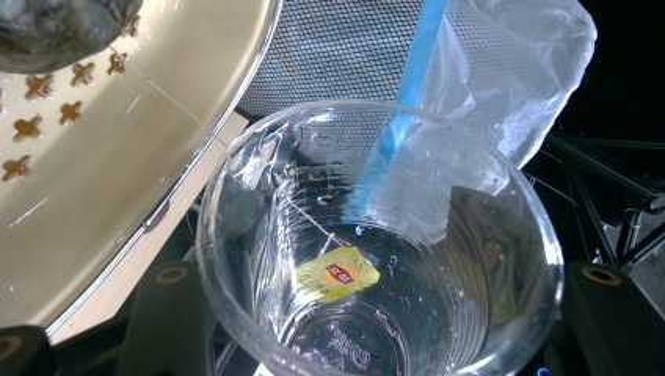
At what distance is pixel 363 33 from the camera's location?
24.2 centimetres

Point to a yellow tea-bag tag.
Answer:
(337,274)

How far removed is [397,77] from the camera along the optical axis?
24.7 centimetres

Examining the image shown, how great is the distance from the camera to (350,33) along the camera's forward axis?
0.799ft

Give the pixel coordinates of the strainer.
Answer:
[118,165]

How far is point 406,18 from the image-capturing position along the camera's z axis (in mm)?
235

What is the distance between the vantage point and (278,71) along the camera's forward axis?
273 millimetres

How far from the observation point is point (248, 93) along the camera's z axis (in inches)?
12.50

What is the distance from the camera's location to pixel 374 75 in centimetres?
24.8
